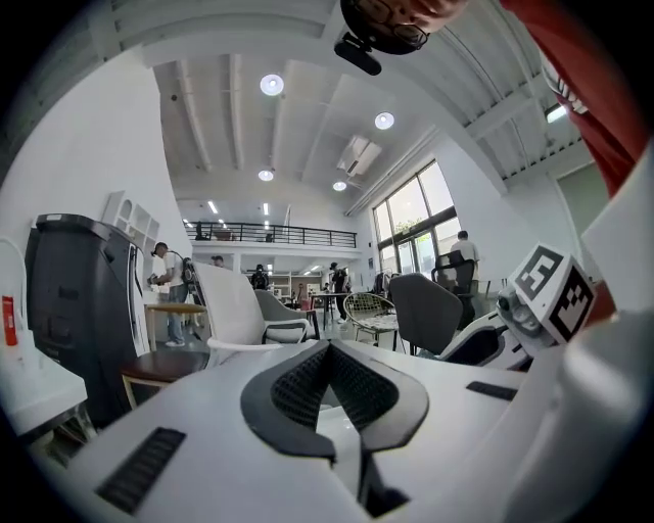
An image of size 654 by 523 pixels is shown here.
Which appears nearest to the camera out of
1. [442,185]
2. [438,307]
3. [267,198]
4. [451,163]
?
[438,307]

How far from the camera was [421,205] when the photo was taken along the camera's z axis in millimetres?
4287

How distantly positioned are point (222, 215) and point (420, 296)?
796.9 centimetres

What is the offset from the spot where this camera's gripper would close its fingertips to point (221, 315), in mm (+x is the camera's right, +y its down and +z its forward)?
(-438, 151, 434)

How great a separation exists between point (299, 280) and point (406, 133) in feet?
23.640

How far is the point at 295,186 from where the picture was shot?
6303 mm

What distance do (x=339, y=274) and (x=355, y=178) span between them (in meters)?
4.270

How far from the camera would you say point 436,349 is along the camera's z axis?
2.049 feet

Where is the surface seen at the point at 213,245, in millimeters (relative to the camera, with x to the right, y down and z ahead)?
(-3997, -678, 4708)

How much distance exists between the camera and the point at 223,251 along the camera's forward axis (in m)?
4.856

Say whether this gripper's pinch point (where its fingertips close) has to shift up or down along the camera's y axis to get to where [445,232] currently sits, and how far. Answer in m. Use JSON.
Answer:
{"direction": "up", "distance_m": 0.951}

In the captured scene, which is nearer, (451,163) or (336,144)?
(451,163)

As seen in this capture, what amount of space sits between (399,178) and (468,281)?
4676mm

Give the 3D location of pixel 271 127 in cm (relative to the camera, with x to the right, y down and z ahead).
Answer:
(-187.9, -464.6, 403.4)

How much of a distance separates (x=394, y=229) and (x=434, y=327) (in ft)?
17.963

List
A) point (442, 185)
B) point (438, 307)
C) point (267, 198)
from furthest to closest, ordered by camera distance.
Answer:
point (267, 198)
point (442, 185)
point (438, 307)

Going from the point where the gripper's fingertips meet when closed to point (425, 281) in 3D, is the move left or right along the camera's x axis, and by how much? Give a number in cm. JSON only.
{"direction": "right", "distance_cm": 42.5}

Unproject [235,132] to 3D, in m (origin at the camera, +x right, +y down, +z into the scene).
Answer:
(-3.065, -4.452, 3.792)

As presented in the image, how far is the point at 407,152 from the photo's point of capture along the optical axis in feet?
12.229

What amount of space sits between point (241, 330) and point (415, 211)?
5.465 metres

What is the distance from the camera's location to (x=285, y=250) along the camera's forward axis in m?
5.725

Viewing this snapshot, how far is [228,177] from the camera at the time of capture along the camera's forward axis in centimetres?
531.5

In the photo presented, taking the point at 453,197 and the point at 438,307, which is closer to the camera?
the point at 438,307

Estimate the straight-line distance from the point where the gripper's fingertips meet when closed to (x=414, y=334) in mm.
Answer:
908

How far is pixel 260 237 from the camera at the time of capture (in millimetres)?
5842

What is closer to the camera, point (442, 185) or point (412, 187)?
point (442, 185)

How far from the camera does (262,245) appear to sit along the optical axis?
5.372 meters
